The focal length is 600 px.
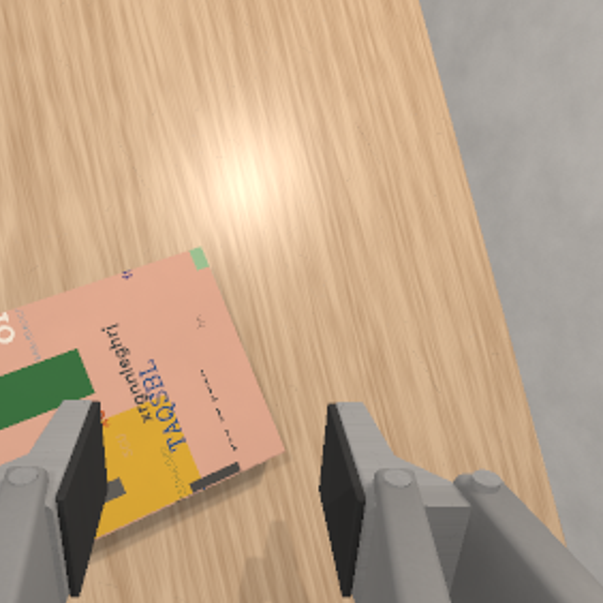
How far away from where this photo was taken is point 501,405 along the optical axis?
44.5 centimetres

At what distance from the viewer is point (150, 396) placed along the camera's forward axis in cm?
32.7

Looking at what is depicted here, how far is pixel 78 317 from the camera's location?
1.058ft

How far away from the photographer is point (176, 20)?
420 millimetres

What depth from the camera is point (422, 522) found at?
90 mm

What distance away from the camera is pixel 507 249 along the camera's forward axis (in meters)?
0.738

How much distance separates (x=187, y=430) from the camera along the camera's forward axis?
33.0 cm

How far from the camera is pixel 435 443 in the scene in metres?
0.418

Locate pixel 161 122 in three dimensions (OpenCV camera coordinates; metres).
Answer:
(-0.094, -0.116, 0.399)

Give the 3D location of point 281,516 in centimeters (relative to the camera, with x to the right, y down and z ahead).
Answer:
(-1.4, 13.7, 36.7)
